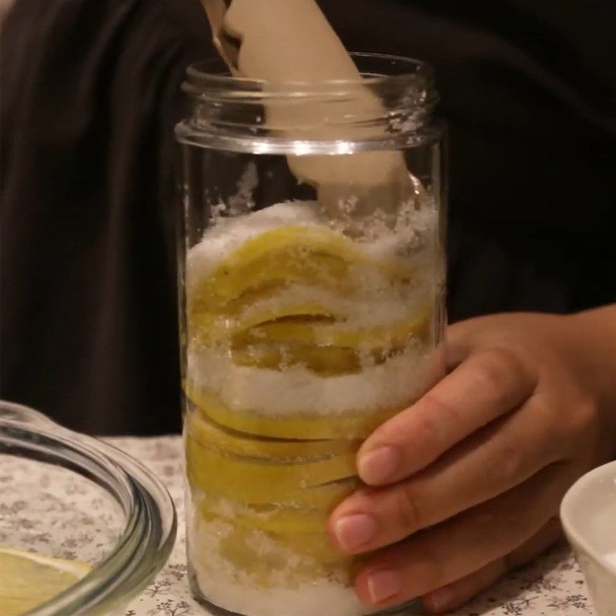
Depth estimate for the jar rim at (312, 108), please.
Around 476 millimetres.
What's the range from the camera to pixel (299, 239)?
The depth is 470 millimetres.
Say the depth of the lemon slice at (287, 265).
The lemon slice at (287, 265) sits about 472 millimetres away.
